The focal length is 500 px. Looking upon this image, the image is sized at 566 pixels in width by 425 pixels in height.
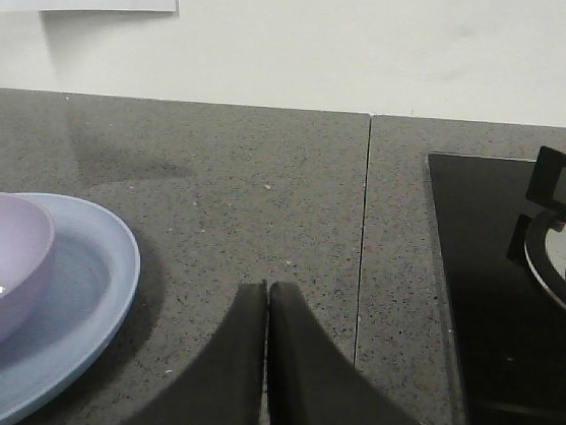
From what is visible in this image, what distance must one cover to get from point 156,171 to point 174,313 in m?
0.207

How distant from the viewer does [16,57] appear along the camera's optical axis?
673mm

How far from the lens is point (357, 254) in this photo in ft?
1.266

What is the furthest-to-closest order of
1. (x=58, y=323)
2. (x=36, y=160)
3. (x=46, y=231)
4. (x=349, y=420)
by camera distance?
(x=36, y=160) > (x=46, y=231) > (x=58, y=323) > (x=349, y=420)

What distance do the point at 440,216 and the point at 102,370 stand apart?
0.931 feet

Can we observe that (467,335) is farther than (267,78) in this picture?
No

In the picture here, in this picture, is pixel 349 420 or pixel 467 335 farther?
pixel 467 335

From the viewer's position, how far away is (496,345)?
0.306m

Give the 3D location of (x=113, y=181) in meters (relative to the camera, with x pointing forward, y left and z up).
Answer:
(0.478, 0.161, 0.030)

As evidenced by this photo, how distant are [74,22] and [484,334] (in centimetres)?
58.7

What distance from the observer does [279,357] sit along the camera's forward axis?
8.9 cm

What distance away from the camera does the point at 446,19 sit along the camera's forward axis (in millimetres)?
535

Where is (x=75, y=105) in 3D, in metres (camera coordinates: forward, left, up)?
(0.645, 0.267, 0.139)

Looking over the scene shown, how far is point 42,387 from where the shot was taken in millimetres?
251

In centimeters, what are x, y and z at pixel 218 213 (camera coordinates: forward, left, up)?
(43.1, 5.4, -0.1)

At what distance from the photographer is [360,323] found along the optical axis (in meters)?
0.326

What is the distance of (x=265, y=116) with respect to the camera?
61.4 cm

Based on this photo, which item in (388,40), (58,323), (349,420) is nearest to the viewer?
(349,420)

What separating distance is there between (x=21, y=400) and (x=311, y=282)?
0.618 feet

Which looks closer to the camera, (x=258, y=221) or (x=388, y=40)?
(x=258, y=221)

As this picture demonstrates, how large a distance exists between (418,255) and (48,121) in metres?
0.462

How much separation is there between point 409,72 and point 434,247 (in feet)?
0.850

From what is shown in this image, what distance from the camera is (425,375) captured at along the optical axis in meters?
0.294
